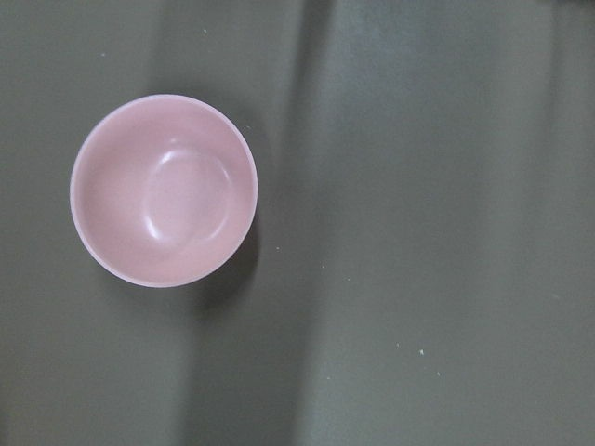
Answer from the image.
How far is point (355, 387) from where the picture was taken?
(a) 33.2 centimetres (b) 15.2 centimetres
a
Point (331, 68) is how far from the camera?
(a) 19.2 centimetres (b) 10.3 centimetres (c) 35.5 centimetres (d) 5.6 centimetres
c
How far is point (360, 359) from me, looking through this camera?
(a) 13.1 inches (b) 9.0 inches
a
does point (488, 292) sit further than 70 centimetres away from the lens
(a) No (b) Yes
a
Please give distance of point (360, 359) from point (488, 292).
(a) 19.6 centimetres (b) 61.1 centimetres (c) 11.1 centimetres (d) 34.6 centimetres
c
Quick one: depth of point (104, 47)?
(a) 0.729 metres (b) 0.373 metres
b
